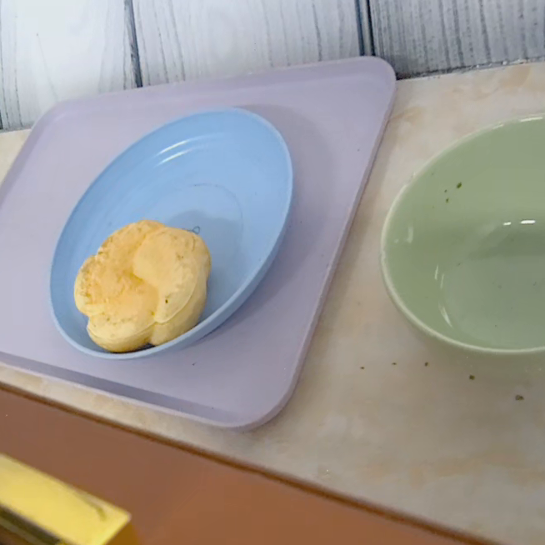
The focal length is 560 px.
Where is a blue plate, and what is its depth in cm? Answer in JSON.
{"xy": [205, 177], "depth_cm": 41.0}
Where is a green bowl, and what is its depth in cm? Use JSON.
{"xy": [538, 226], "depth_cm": 27.0}
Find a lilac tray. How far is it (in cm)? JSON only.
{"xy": [227, 378], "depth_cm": 33.0}
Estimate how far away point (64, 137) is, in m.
0.54
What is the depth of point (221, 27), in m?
0.42
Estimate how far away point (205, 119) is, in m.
0.41
